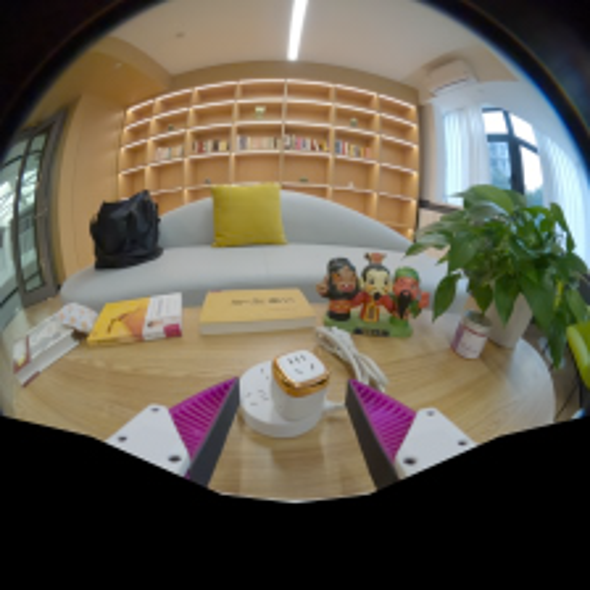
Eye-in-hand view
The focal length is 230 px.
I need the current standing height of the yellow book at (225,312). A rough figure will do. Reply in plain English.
It's 25mm tall.
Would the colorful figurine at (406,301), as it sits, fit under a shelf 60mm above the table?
no
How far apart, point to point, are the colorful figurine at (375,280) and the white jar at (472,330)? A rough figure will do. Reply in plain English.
Best guess: 202mm.
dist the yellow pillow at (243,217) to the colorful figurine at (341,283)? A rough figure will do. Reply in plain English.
929mm or so.
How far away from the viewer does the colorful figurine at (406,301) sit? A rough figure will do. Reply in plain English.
About 375mm from the camera.
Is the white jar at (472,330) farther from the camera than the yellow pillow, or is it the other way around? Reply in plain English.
That would be the yellow pillow.
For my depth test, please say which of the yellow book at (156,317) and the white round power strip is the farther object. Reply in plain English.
I'd go with the yellow book.
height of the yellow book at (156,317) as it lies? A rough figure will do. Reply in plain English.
I'd say 23mm.
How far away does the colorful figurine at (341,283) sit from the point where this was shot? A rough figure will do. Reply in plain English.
I'd say 384mm.
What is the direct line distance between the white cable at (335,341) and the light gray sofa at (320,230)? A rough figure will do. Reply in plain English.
About 1085mm.
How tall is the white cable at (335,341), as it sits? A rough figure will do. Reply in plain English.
It stands 37mm high.
